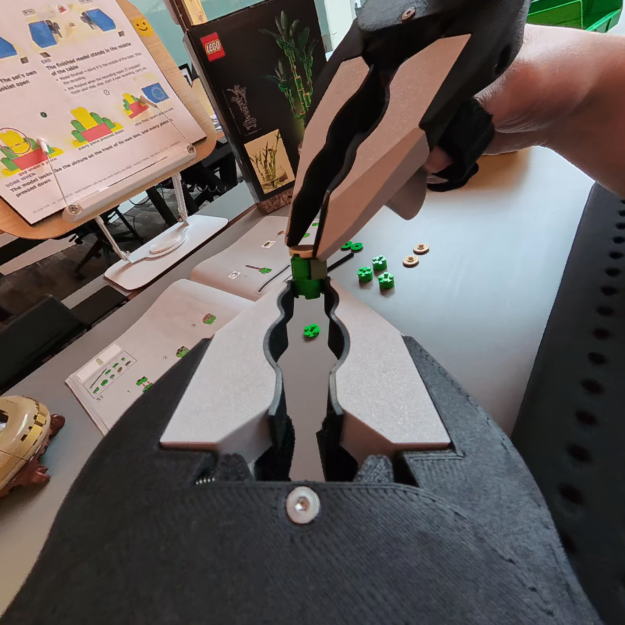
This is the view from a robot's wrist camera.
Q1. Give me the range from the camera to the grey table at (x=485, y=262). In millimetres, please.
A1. 287 millimetres

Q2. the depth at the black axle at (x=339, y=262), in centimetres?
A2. 35.3 centimetres

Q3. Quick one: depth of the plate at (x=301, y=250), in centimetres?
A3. 13.3 centimetres

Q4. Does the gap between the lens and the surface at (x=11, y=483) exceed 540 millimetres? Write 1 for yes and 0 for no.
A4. 0

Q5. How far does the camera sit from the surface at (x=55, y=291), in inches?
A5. 98.2 inches

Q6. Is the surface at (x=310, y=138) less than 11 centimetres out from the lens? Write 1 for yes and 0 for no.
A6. 0

